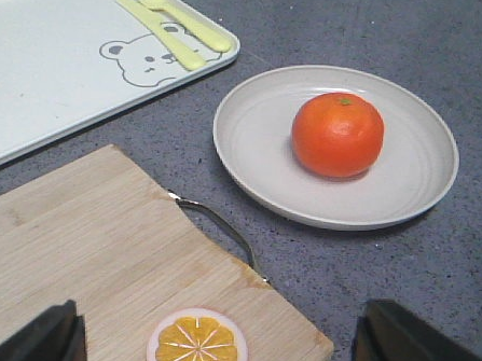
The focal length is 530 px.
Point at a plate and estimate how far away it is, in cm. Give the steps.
Pixel: (412, 174)
Endpoints: (214, 117), (454, 177)
Size in the image = sqrt((454 - 214)^2 + (177 - 117)^2) = 247 px
Physical size: about 19.7 cm
Depth = focal length * physical size / size in the image = 530 * 19.7 / 247 = 42.3 cm
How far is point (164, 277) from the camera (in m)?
0.346
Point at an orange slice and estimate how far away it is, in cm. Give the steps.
Pixel: (196, 353)
Endpoints: (147, 353), (247, 353)
Size in the image = 247 - 147 = 100 px
Physical size: about 5.8 cm
Depth = focal length * physical size / size in the image = 530 * 5.8 / 100 = 30.7 cm
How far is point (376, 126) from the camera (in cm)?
41.1
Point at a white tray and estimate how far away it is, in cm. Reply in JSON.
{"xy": [39, 58], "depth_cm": 53.3}
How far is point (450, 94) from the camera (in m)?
0.532
